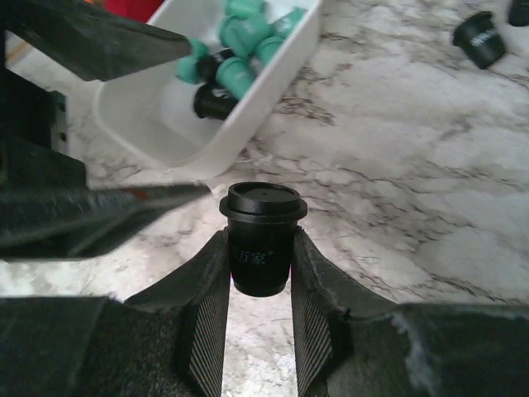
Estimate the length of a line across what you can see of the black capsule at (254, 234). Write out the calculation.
Physical size ≈ 4.8 cm
Endpoints: (238, 290), (270, 183)
Size in the image = √((270 − 238)² + (290 − 183)²) = 112 px
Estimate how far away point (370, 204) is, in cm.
28.6
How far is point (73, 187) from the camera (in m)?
0.184
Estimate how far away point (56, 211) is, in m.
0.133
